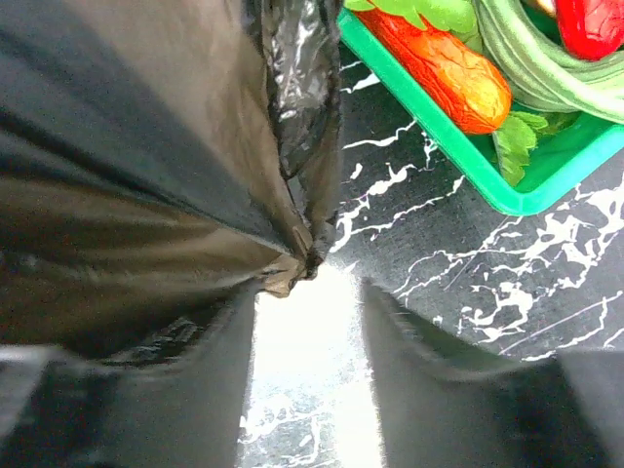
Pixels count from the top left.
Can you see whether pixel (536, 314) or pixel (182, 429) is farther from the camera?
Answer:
pixel (536, 314)
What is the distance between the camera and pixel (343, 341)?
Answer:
283 mm
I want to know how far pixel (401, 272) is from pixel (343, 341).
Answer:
67 mm
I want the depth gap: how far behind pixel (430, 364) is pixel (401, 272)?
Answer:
201 mm
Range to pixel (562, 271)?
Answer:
253 mm
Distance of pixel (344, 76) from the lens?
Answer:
264 mm
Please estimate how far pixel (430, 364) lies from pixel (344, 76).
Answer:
237 mm
